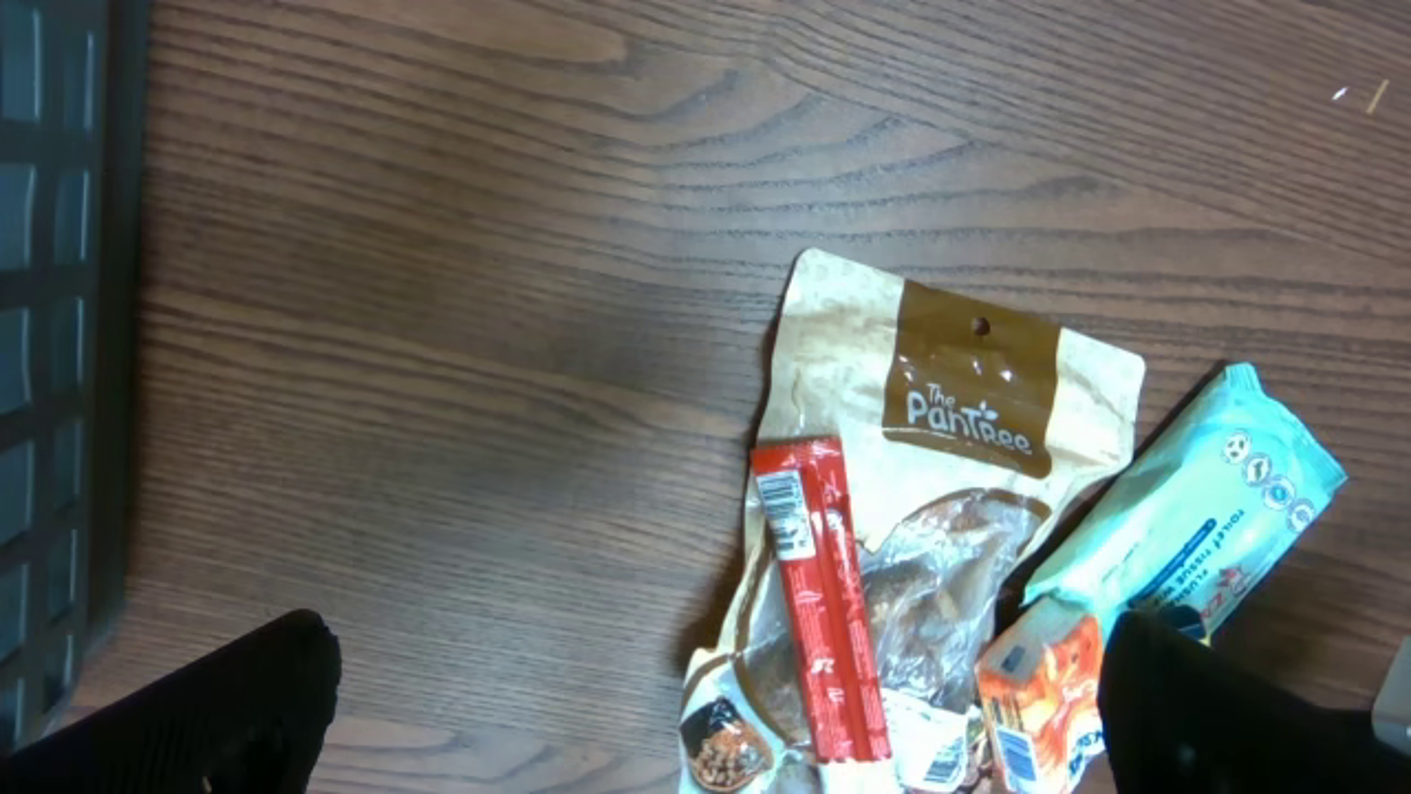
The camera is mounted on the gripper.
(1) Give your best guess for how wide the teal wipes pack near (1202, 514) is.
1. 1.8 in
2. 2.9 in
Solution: 2. 2.9 in
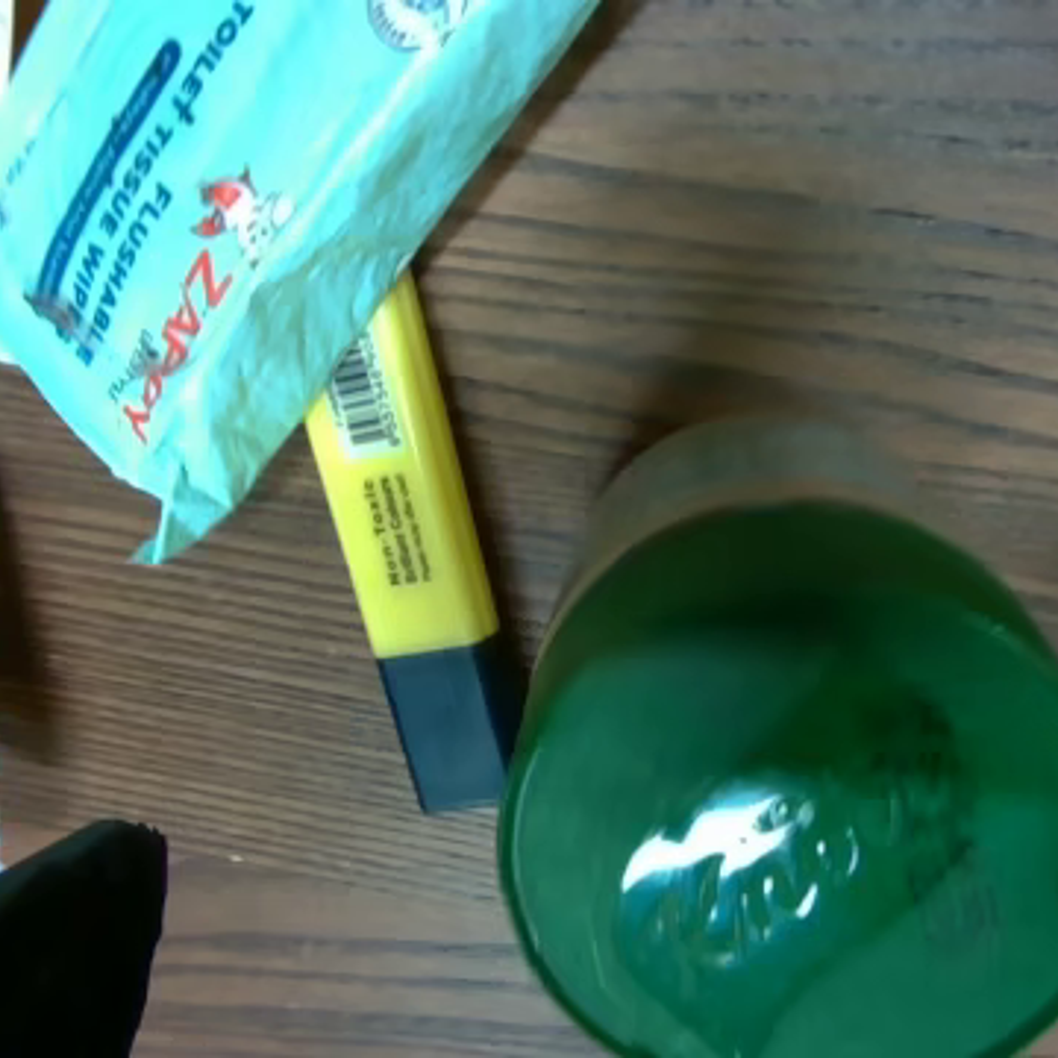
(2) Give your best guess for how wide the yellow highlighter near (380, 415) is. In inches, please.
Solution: 0.9 in
